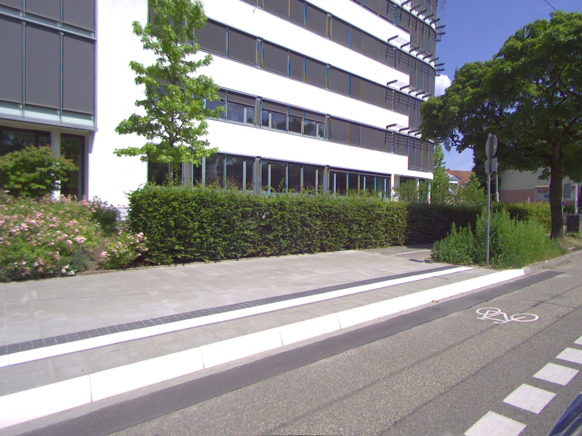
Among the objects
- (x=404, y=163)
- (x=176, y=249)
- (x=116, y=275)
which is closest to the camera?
(x=116, y=275)

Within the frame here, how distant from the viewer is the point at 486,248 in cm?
952

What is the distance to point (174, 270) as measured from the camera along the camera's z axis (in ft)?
25.7

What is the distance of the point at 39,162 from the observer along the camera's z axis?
10.3 meters

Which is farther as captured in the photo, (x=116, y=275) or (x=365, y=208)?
(x=365, y=208)

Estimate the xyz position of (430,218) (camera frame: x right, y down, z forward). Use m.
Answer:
(6.03, 0.00, 15.47)

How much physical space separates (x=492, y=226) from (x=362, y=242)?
14.1 feet

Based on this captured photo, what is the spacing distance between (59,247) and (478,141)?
670 inches

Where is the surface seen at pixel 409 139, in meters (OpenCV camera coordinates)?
(9.31, -5.94, 27.99)

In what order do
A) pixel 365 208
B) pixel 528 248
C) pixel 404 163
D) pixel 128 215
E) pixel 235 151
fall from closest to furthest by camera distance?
pixel 128 215 → pixel 528 248 → pixel 365 208 → pixel 235 151 → pixel 404 163

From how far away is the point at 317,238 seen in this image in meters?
11.4

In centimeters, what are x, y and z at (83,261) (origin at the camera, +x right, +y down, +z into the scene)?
(-420, 84, 747)

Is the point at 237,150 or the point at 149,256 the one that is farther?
the point at 237,150

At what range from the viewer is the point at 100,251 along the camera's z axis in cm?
846

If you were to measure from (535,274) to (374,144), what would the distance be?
58.0 ft

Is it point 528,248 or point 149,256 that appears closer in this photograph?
point 149,256

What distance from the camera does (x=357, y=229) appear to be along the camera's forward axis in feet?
41.5

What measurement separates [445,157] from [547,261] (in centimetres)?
2644

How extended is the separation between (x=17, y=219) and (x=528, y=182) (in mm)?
66823

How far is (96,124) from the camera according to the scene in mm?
14630

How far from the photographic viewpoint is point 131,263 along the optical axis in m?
8.25

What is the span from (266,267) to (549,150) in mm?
15017

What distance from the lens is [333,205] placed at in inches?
461
